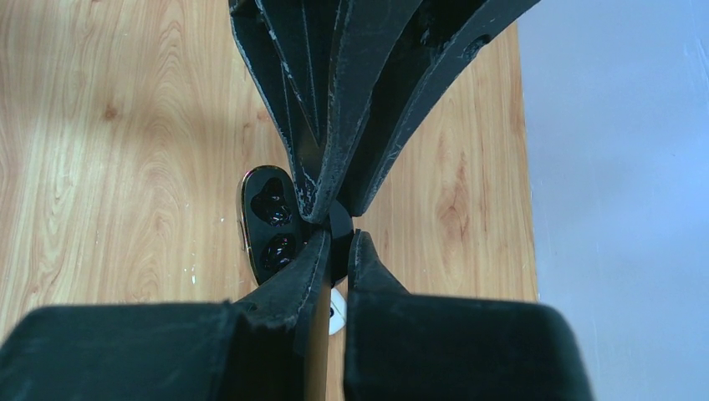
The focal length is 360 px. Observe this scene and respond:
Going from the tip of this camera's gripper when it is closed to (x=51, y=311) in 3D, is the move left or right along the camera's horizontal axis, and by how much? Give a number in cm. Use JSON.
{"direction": "left", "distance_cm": 2.3}

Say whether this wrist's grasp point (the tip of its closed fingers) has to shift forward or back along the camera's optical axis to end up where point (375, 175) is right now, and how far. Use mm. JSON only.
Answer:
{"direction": "back", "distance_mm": 22}

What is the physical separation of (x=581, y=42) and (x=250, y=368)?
635mm

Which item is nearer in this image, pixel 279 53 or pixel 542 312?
pixel 542 312

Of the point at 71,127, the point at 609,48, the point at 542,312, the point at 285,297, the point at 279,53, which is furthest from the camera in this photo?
the point at 609,48

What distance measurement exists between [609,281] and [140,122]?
0.597 metres

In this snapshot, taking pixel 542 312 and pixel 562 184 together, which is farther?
pixel 562 184

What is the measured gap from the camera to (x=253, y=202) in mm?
145

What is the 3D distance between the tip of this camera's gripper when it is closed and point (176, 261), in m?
0.299

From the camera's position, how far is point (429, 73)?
100 millimetres

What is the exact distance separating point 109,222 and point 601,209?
591 mm

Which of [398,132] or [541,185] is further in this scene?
[541,185]

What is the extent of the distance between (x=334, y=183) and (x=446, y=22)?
2.30 inches

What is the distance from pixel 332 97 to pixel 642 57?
0.523m

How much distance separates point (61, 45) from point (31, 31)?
0.028 meters

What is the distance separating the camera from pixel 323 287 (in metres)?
0.093

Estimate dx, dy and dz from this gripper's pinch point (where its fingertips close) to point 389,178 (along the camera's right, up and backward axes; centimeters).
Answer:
(5.8, 4.5, -34.1)

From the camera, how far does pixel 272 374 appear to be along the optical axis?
5.3 centimetres

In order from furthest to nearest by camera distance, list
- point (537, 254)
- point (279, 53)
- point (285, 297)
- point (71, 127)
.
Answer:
1. point (537, 254)
2. point (71, 127)
3. point (279, 53)
4. point (285, 297)

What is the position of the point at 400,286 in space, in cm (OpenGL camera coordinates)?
(1.2, -2.2, -8.9)

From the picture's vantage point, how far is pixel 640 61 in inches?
17.29

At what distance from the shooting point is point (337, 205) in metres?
0.141

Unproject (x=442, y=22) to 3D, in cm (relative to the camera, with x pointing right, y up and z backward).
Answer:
(2.4, 4.5, -9.2)

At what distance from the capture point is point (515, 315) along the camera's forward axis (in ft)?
0.108

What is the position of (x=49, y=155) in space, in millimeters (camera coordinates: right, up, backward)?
(-302, 43, -356)

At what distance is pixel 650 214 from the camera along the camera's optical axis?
0.419 meters

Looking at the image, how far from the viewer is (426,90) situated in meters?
0.107
